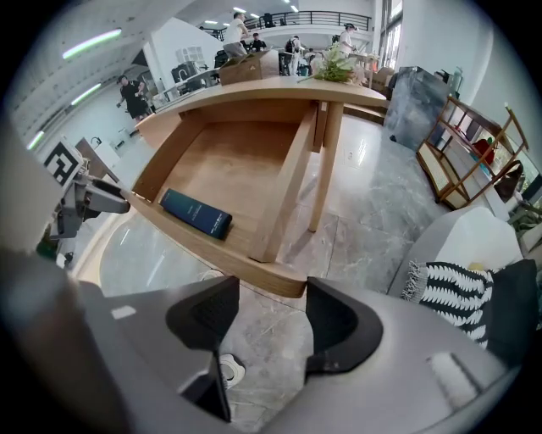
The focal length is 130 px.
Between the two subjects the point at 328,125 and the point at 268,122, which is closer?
the point at 328,125

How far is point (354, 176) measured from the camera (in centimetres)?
63.5

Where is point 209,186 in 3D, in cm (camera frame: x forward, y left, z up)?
(22.8, 12.2, 5.2)

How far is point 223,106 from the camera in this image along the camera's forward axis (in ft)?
0.821

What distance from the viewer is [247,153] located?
0.788 ft

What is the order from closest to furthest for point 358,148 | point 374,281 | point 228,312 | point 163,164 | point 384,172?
point 228,312
point 163,164
point 374,281
point 384,172
point 358,148

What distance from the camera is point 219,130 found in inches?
11.39

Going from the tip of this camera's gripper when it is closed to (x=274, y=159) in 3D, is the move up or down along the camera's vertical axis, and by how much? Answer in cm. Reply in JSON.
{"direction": "up", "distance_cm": 15.3}

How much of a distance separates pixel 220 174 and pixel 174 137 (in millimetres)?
188

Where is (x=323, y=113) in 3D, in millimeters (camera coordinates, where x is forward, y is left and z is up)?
(179, -89, 176)

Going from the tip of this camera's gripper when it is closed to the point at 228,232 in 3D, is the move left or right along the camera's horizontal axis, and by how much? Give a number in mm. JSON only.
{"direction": "left", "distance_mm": 61}

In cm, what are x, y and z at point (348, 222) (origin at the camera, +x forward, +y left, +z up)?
(49.4, -32.3, -3.6)

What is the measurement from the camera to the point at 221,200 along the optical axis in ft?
0.698

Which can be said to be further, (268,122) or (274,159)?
(268,122)

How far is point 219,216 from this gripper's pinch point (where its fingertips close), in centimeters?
11.2

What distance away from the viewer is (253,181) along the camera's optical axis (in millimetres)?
216

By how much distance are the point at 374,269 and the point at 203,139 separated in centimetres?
71.3

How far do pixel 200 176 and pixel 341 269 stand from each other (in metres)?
0.515

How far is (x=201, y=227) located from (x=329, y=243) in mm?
440

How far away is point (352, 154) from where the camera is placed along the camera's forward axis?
75.1 cm

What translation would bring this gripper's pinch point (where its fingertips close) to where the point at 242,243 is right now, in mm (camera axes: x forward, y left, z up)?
(71, 37, 10)

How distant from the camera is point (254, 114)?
0.828 ft

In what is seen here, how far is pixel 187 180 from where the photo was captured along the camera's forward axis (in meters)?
0.245

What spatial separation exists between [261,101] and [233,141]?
0.357ft

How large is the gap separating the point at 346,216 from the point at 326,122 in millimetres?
420

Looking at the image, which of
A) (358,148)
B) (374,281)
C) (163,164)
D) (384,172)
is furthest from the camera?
(358,148)
